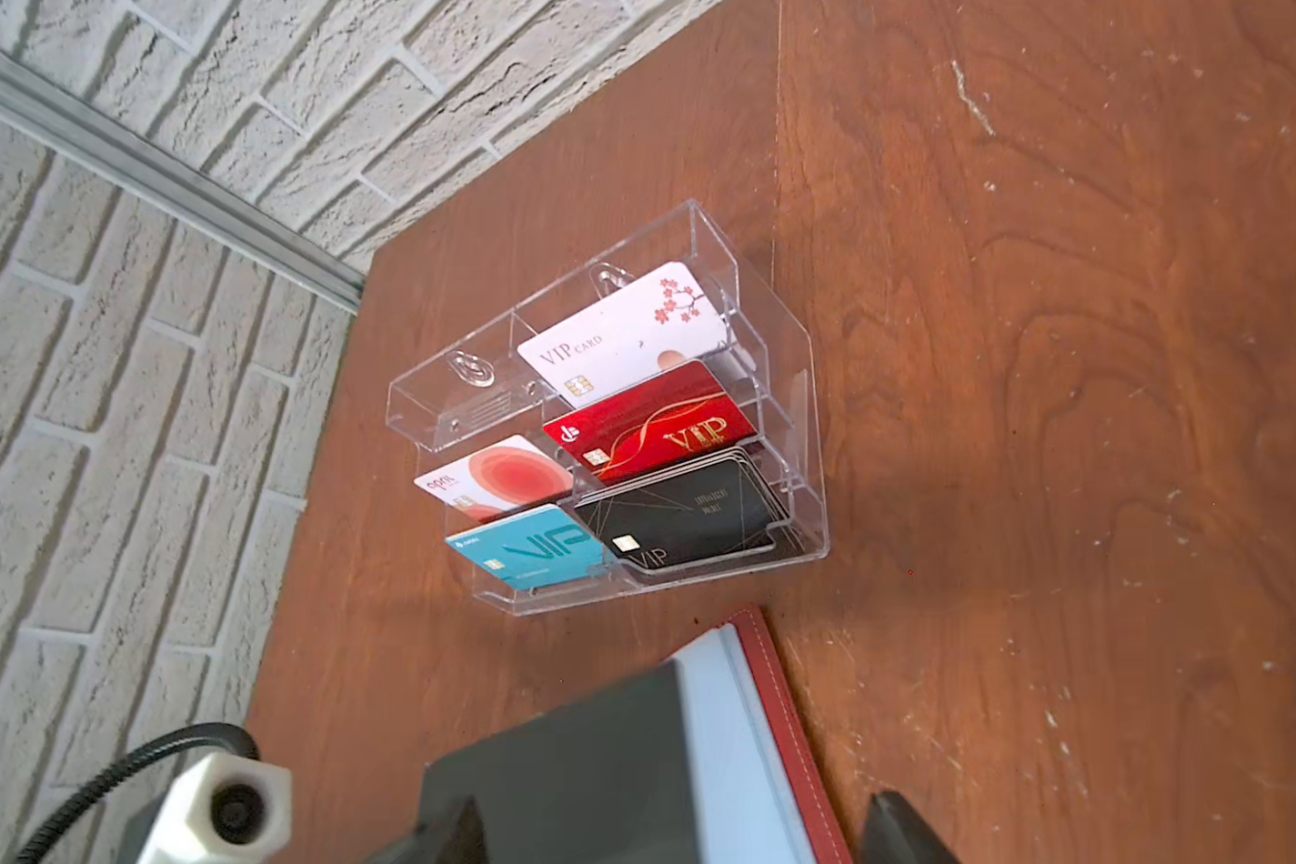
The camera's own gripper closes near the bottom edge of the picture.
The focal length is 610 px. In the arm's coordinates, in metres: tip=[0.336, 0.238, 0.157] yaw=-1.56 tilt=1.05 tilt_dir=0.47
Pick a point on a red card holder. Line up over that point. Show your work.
Red card holder: pixel (799, 759)
Going straight down, the gripper lands at: (945, 796)
Gap right in the picture ~ -0.048 m
Gap up in the picture ~ 0.012 m
Picture right, in the arm's axes = (cos(yaw), sin(yaw)) = (cos(-1.56), sin(-1.56)) = (0.011, -1.000)
Picture up, in the arm's axes = (-sin(yaw), cos(yaw)) = (1.000, 0.011)
Move = gap right * picture right + gap up * picture up = -0.048 * (0.011, -1.000) + 0.012 * (1.000, 0.011) = (0.011, 0.048) m
New position = tip + move = (0.336, 0.238) + (0.011, 0.048) = (0.347, 0.286) m
Length of the move = sqrt(0.011**2 + 0.048**2) = 0.049 m
Lined up to begin with (within 0.02 m)? 0.049 >= 0.02, so no
